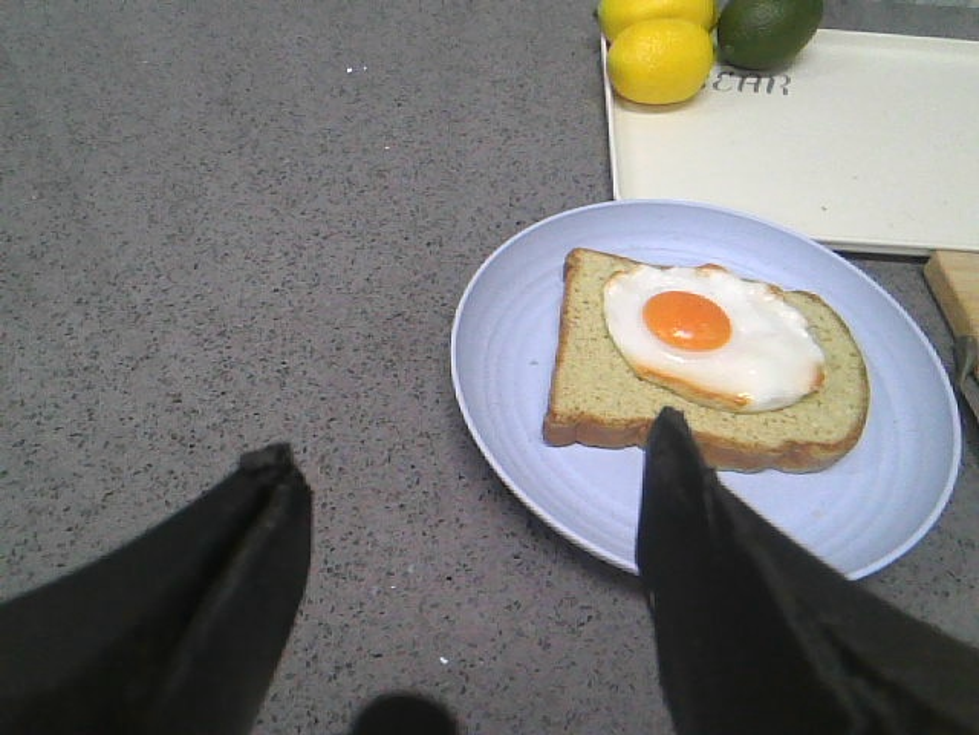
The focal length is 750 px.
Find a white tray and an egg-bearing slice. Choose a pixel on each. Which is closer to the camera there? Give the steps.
White tray: pixel (851, 146), depth ≈ 51.4 cm
Egg-bearing slice: pixel (705, 333), depth ≈ 34.2 cm
Depths: 34.2 < 51.4
Closer to the camera: egg-bearing slice
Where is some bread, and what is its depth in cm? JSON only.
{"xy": [603, 406], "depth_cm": 32.6}
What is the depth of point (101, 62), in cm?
55.3
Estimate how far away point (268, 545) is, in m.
0.092
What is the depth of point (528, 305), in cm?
38.5
